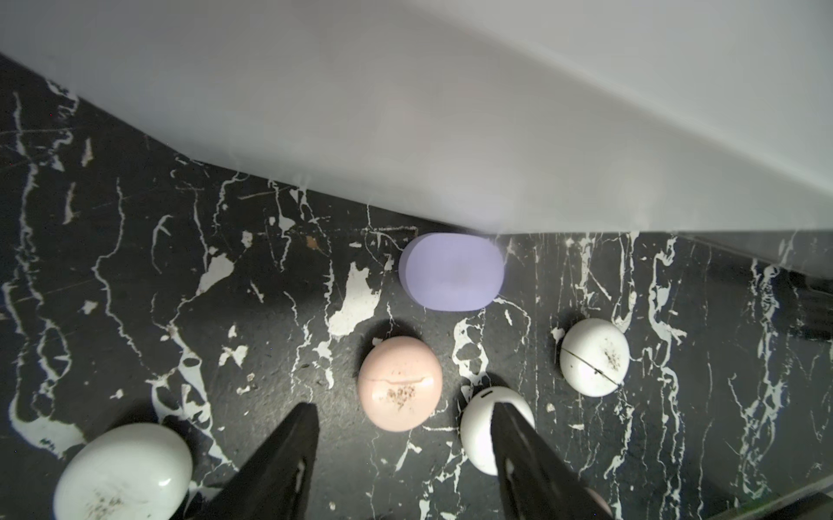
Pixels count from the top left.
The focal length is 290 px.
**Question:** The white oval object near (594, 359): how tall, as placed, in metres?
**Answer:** 0.022 m

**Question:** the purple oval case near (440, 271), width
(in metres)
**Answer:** 0.040 m

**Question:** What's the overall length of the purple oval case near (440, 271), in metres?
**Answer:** 0.061 m

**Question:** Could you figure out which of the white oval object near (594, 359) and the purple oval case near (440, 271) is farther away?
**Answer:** the white oval object

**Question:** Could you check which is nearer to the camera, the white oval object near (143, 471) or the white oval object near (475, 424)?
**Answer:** the white oval object near (143, 471)

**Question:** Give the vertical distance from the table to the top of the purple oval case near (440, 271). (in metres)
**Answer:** 0.027 m

